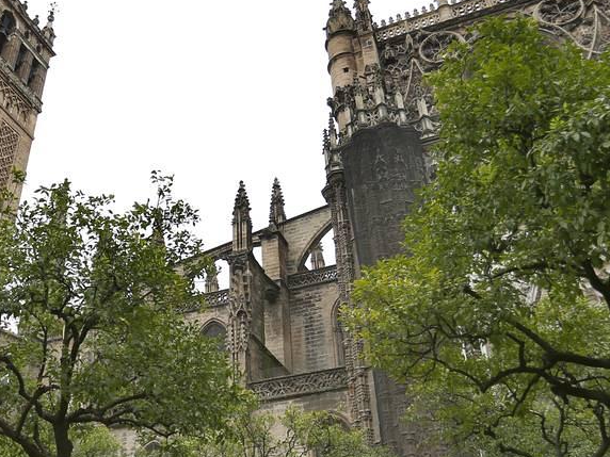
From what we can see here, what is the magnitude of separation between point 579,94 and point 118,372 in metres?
6.85

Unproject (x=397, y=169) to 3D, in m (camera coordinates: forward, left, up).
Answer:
(26.93, -3.17, 2.04)

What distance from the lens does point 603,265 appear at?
331 inches

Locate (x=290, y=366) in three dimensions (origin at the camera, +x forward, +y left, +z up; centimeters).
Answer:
(3048, 63, -559)

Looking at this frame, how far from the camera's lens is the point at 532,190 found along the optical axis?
7984 mm

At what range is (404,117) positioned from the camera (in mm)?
29401

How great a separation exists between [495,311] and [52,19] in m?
44.6

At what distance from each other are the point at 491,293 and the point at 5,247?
6.49 metres

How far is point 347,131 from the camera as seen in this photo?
2957cm

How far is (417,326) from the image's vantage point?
410 inches

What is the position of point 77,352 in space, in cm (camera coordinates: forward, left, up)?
(1012, 311, -169)

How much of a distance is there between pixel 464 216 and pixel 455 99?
1.46m

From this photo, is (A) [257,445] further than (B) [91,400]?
Yes

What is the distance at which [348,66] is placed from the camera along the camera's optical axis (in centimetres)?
3352

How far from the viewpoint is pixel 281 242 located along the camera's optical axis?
33683 millimetres

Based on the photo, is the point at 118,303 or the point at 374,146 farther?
the point at 374,146

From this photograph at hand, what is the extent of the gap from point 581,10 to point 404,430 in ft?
66.5

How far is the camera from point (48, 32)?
46.3 m

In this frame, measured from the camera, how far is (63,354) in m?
10.3

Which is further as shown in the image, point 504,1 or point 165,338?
point 504,1

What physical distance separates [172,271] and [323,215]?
975 inches

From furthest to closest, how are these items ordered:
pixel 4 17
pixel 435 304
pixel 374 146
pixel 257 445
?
1. pixel 4 17
2. pixel 374 146
3. pixel 257 445
4. pixel 435 304

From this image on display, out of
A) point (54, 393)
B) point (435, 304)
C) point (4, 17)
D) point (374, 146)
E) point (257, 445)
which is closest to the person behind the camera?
point (435, 304)
